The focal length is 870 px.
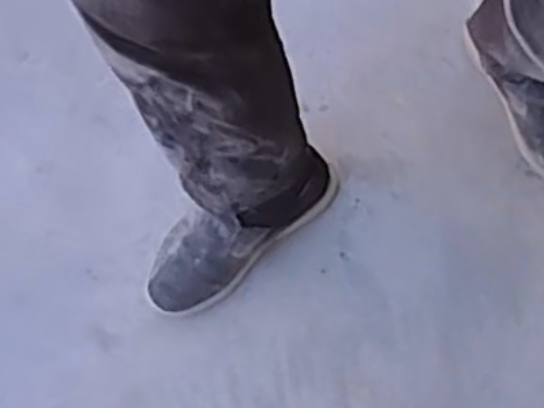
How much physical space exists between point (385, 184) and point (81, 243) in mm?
379

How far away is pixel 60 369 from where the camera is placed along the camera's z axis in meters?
1.031

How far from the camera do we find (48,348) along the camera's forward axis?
1041 millimetres

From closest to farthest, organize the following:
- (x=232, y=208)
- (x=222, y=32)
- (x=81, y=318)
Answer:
(x=222, y=32)
(x=232, y=208)
(x=81, y=318)

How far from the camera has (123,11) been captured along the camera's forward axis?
63.9cm

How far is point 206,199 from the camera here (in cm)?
94.0

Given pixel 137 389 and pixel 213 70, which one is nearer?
pixel 213 70

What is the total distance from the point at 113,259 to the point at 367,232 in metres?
0.310

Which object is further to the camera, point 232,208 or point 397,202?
point 397,202

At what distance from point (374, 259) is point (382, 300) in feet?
0.163

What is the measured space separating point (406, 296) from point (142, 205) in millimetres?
341

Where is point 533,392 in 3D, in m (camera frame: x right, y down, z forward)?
(0.297, 0.213, 0.983)

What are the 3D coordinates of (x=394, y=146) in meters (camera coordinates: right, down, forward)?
(0.154, -0.072, 1.080)

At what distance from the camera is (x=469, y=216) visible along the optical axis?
1055mm

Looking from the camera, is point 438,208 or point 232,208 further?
point 438,208

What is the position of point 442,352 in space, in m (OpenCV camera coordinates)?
(0.199, 0.173, 1.013)

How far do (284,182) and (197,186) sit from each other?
4.01 inches

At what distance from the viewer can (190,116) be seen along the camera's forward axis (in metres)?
0.801

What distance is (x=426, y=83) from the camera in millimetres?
1110

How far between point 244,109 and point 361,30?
411 millimetres

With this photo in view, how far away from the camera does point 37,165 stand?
111.5 cm

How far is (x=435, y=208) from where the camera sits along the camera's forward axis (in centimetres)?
106.1

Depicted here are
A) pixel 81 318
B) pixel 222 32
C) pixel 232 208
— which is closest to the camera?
pixel 222 32
